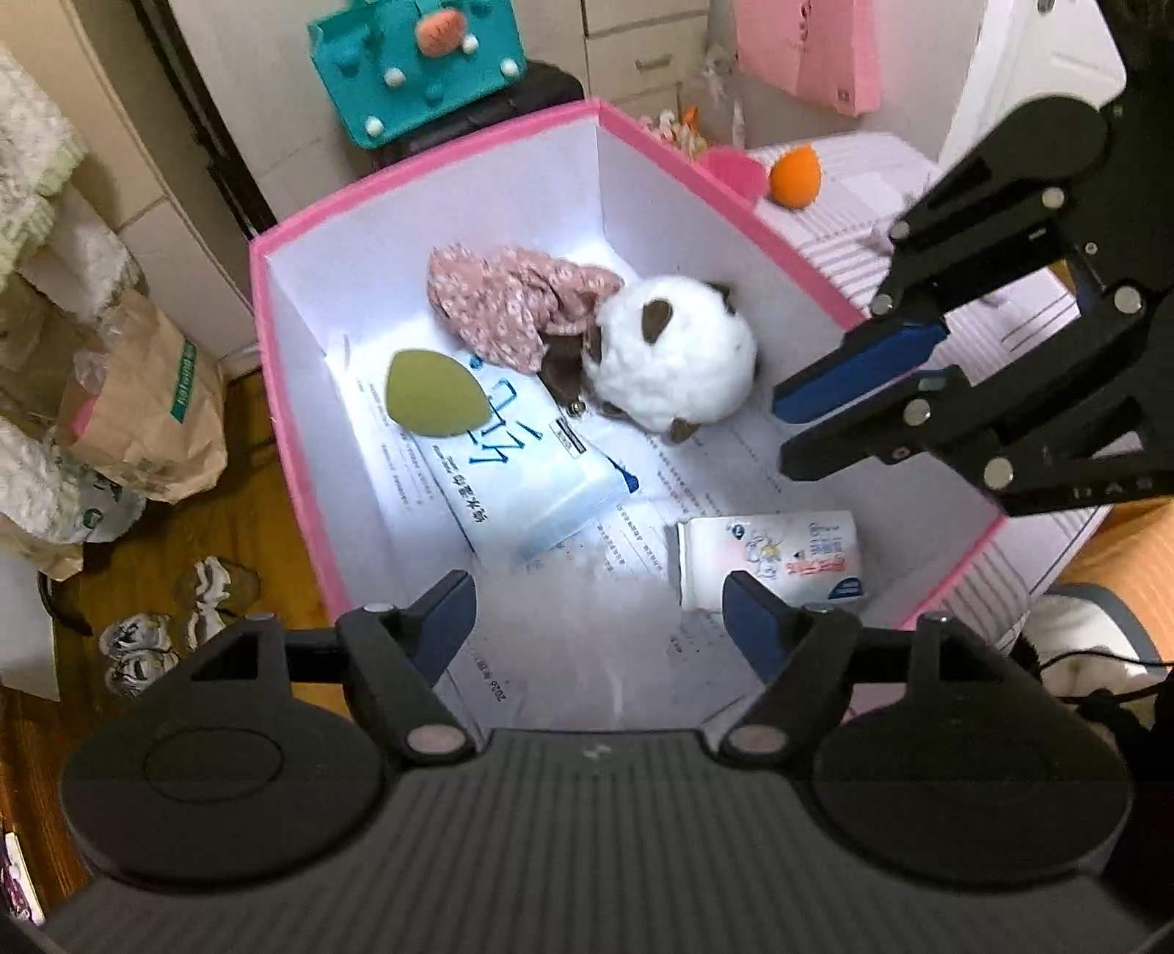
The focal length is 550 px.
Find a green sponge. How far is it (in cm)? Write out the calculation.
Location: (434, 395)
Endpoints: (433, 437), (445, 355)
Size in pixels = sqrt((445 - 433)^2 + (437 - 355)^2) = 83 px
Real size: about 3.9 cm
Depth = focal length * real size / size in pixels = 550 * 3.9 / 83 = 25.8 cm
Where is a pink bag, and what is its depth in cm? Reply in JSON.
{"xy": [808, 48], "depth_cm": 71.1}
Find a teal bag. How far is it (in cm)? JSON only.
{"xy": [389, 81], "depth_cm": 58.0}
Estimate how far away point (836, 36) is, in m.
0.64
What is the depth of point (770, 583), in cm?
21.6
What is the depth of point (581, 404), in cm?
27.7
